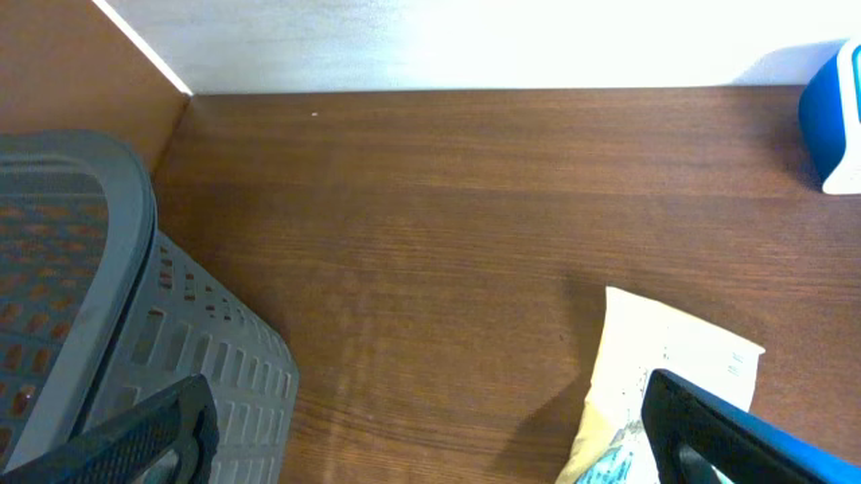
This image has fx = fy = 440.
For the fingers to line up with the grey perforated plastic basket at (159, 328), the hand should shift 13.9 cm to the left.
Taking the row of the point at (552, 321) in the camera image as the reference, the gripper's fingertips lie below it.
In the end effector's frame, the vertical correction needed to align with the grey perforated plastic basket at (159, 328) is 6.4 cm down.
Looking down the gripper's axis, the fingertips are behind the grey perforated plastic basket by 10.8 cm.
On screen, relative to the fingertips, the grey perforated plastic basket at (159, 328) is higher.
